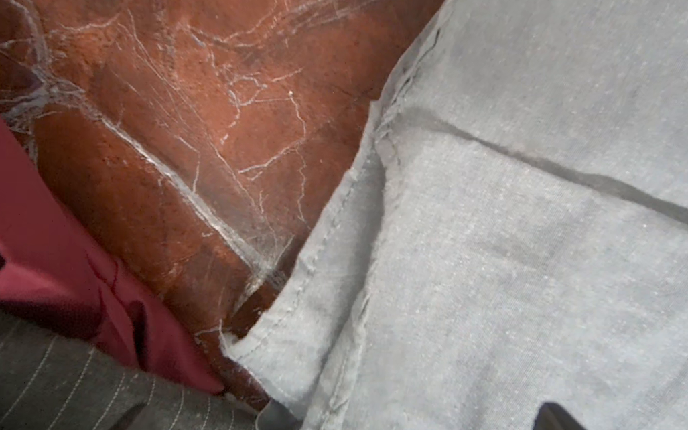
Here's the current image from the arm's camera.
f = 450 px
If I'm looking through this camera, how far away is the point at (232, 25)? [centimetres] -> Depth: 15.1 cm.
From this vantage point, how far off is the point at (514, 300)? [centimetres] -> 16.8 cm or so.
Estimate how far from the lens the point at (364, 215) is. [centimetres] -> I'd say 14.8 cm.
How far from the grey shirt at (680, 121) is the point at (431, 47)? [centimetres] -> Roughly 8.4 cm in a straight line.
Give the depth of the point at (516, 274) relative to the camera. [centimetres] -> The point at (516, 274) sits about 16.5 cm away.
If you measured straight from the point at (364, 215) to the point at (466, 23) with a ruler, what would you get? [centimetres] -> 6.7 cm
